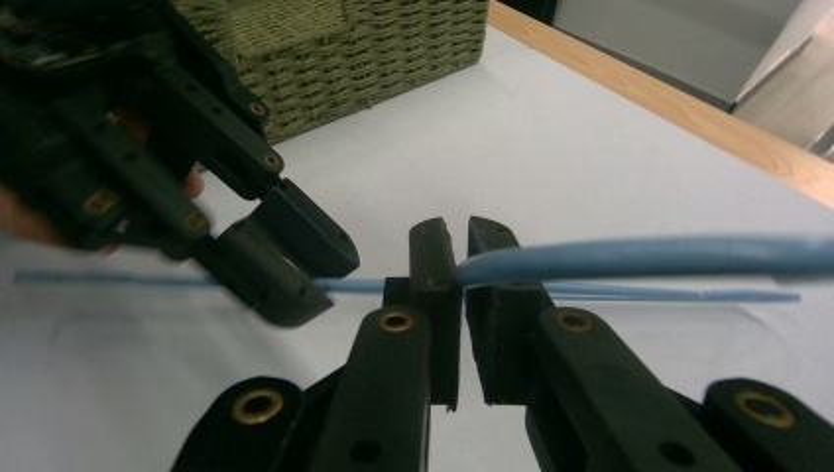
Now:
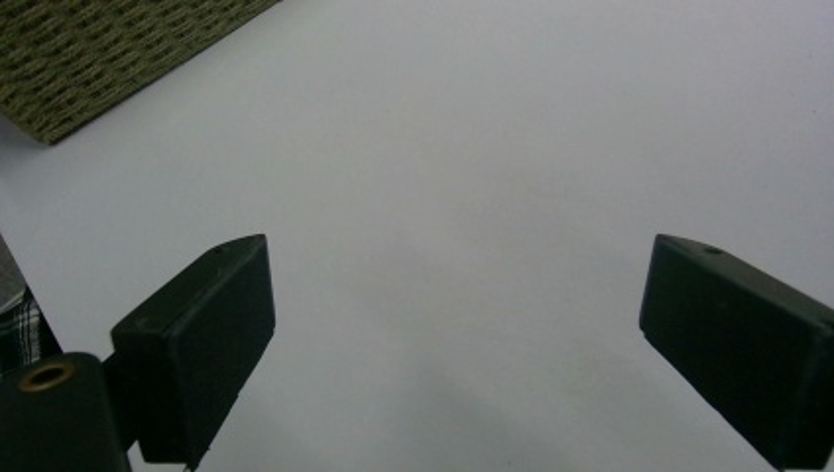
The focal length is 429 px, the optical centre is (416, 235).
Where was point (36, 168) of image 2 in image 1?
[23, 254]
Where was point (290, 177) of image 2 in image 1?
hidden
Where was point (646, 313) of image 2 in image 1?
on the gripper
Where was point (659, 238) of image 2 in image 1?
on the gripper
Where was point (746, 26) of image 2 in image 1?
out of view
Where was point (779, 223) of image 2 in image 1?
out of view
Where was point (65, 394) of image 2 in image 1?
on the gripper
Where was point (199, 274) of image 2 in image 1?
on the gripper
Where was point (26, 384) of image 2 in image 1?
on the gripper
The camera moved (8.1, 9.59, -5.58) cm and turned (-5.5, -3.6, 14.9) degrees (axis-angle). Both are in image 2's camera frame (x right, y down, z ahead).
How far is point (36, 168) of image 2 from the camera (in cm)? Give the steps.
In image 1: (23, 254)
Lens distortion: small
Without the rotation = (23, 254) rotated by (5.5, 3.6, -14.9) degrees = (85, 304)
Shift in y = 304 - 168 = 136 px
Pixels from centre = 304 - 235 = 69 px
Depth = (focal length * move down - pixels from centre * move ahead) / shift = (429 * 9.59 - 69 * (-5.58)) / 136 = (4114.11 - (-385.02)) / 136 = 4499.13 / 136 = 33.1 cm
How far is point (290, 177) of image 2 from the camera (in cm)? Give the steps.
In image 1: hidden, so can't triangulate
Estimated depth ≈ 27.7 cm
